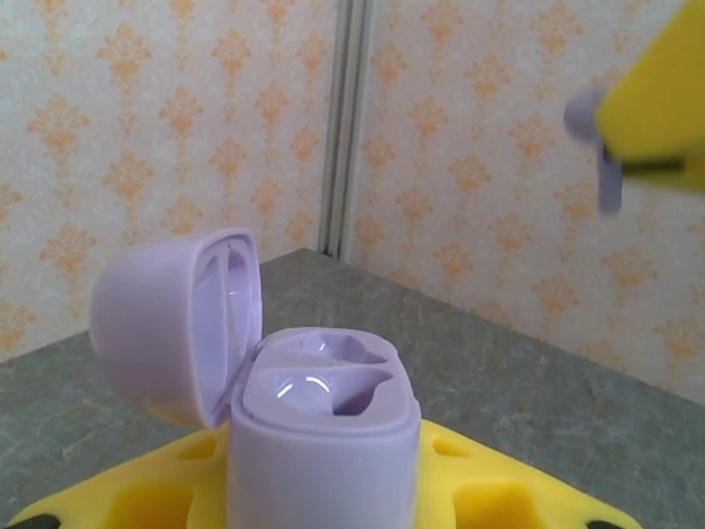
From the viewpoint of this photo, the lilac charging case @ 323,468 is 5 centimeters away.
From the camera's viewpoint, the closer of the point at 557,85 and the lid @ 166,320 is the lid @ 166,320.
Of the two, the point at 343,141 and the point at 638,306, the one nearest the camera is the point at 638,306.
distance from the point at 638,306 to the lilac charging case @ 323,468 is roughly 71 centimeters
